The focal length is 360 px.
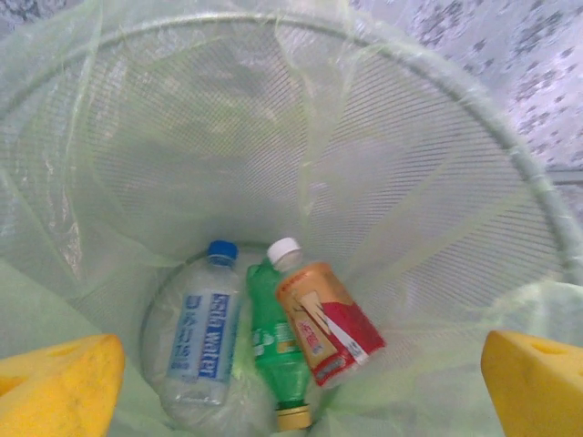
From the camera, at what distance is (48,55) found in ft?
0.487

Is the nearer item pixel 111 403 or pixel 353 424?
pixel 111 403

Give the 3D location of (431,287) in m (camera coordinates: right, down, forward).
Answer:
(0.092, 0.046, 0.242)

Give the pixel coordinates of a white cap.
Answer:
[284,248]

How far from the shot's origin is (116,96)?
187 millimetres

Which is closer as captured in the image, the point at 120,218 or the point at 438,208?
the point at 438,208

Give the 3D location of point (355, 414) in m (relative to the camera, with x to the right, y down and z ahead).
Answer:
(0.047, 0.154, 0.278)

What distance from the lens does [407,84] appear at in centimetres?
20.6

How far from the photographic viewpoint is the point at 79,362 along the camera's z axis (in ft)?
0.252

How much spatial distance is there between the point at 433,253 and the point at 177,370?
0.238 metres

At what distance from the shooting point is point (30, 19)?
272 mm

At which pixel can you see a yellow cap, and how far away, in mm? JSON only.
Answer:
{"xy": [293, 419], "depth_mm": 291}

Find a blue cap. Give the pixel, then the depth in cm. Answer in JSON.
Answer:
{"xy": [222, 248], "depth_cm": 39.0}

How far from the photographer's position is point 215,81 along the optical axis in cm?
21.7

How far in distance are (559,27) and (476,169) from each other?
0.294 metres

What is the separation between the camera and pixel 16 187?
149 mm

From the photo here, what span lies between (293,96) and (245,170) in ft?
0.271

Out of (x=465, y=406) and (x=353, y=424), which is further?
(x=353, y=424)

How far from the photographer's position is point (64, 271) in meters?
0.190

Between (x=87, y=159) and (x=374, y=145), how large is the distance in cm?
17.1
